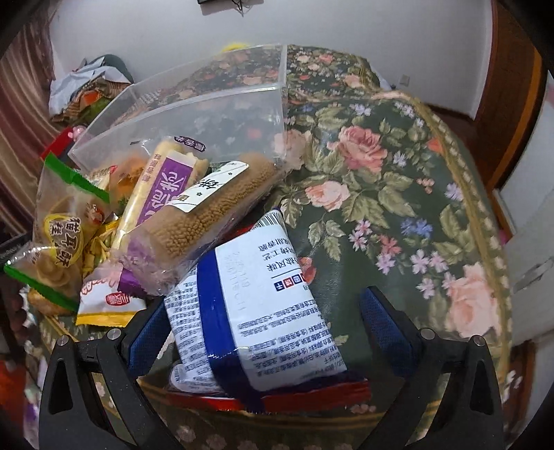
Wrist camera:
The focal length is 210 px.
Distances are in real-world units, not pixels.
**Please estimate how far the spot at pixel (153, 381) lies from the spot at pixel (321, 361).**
About 10.1 centimeters.

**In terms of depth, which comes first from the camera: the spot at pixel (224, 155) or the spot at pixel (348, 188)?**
The spot at pixel (348, 188).

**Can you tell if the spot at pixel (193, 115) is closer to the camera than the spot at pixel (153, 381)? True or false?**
False.

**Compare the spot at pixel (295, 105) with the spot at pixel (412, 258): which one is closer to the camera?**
The spot at pixel (412, 258).

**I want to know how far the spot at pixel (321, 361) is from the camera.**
About 6.8 centimeters.

